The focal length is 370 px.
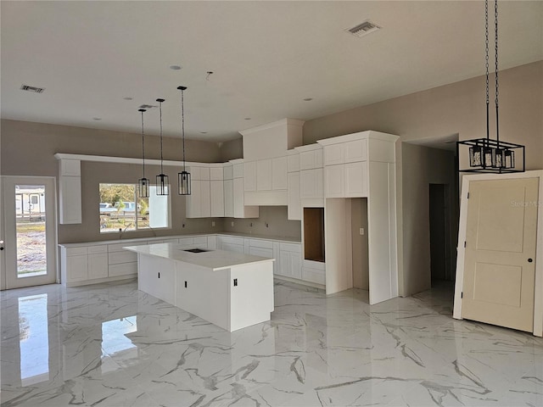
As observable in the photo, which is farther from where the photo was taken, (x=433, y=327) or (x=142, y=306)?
(x=142, y=306)

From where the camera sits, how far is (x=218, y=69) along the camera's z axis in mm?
4473

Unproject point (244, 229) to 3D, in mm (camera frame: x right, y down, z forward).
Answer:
(-667, 645, 9148)

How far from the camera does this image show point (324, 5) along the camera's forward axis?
3.06 m

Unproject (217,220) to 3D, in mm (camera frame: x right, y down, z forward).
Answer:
(-1442, 443, 9820)

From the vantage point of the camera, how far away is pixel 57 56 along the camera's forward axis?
13.1ft

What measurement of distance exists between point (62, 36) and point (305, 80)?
9.37 feet

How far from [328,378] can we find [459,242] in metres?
2.78

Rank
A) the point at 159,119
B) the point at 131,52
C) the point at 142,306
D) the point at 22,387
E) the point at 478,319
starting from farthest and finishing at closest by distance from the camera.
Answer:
the point at 159,119, the point at 142,306, the point at 478,319, the point at 131,52, the point at 22,387

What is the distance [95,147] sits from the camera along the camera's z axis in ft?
25.7

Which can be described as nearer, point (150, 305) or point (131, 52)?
point (131, 52)

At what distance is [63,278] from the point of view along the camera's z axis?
7156 millimetres

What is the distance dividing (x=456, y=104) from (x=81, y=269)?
7.07m

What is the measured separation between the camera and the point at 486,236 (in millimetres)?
4664

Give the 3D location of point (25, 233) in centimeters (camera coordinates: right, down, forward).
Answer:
(-475, 58, 709)

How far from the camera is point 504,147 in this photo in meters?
3.38

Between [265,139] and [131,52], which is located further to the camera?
[265,139]

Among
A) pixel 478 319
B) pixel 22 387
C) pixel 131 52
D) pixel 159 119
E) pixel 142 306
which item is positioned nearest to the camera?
pixel 22 387

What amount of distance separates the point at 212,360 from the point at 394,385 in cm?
173

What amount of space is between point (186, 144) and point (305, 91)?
467cm

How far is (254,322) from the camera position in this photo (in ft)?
15.7

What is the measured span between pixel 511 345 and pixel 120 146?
7.82 metres

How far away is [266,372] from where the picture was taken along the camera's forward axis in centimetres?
342
